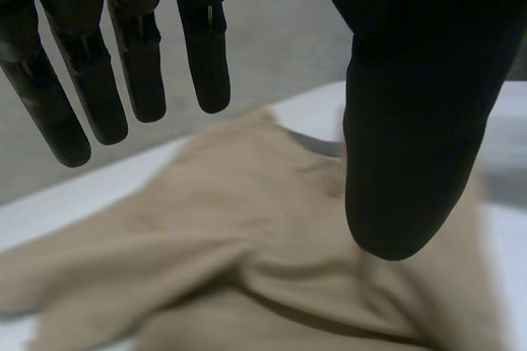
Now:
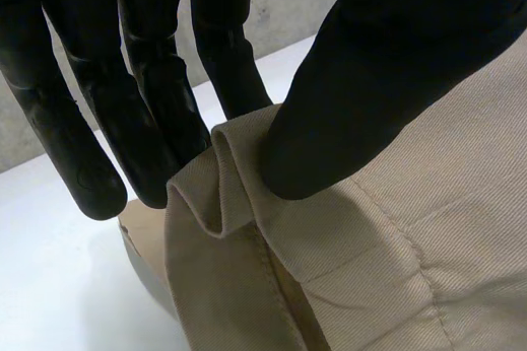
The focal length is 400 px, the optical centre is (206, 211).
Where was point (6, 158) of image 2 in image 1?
out of view
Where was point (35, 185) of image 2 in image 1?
out of view
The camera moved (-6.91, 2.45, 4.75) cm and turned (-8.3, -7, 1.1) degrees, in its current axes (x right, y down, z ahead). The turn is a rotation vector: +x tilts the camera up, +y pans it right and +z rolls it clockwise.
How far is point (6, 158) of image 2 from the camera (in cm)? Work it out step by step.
Match in image 1: out of view, so can't triangulate
Estimated depth ≈ 66.7 cm
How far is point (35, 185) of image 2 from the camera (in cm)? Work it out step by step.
Match in image 1: out of view, so can't triangulate
Estimated depth ≈ 57.1 cm
